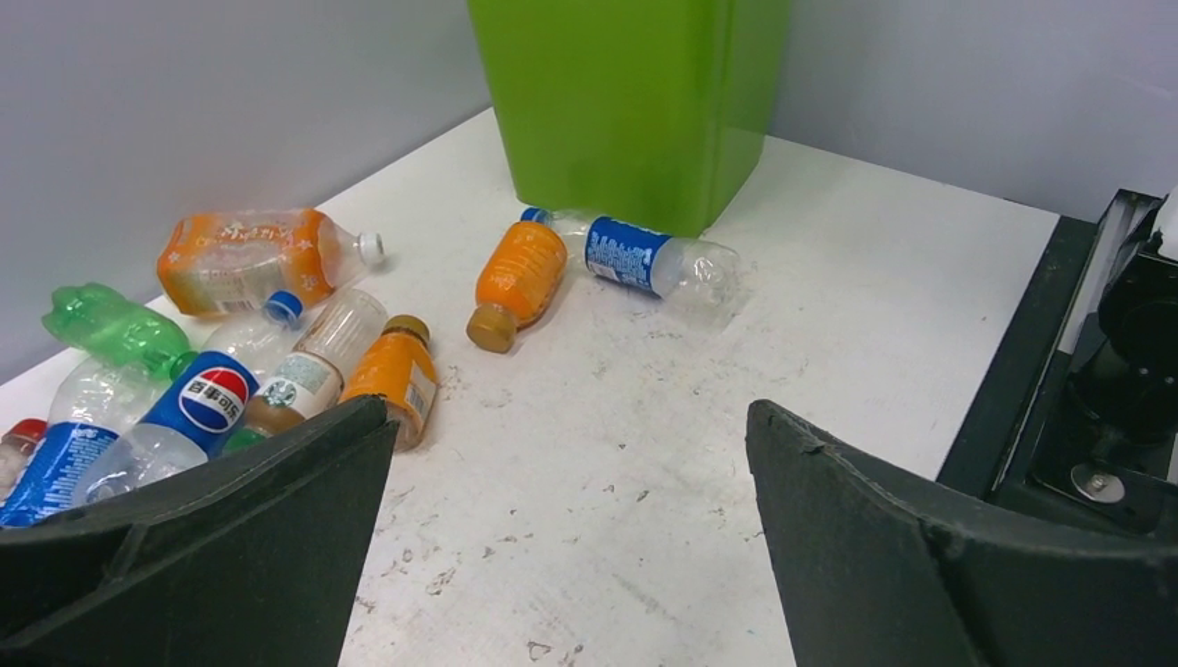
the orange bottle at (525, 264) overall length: 12 centimeters
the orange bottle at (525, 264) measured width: 6 centimeters
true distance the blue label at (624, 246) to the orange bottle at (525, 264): 9 centimeters
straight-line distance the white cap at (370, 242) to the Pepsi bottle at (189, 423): 24 centimeters
